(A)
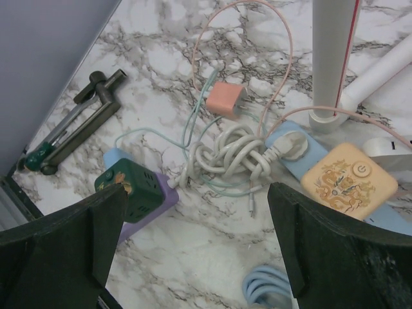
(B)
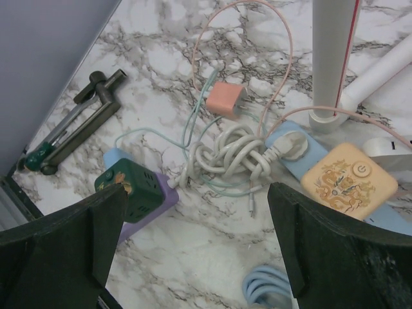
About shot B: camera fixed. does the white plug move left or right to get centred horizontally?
Left.

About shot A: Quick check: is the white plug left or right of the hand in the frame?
Right.

